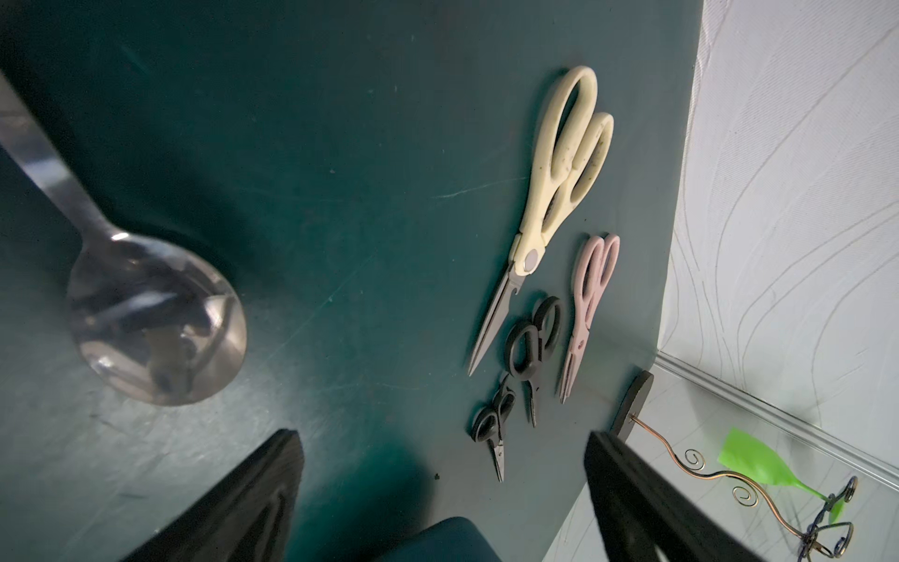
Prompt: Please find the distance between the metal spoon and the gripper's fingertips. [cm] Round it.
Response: 9 centimetres

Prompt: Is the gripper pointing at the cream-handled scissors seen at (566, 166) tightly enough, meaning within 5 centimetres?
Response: No

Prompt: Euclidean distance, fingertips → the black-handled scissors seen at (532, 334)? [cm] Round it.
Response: 18 centimetres

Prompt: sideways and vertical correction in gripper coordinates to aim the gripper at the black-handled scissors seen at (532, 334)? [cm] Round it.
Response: Right 7 centimetres, then down 7 centimetres

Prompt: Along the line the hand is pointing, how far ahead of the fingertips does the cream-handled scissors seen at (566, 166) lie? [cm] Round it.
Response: 14 centimetres

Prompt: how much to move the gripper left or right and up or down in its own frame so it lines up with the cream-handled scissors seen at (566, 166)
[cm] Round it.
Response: Right 8 centimetres, then up 5 centimetres

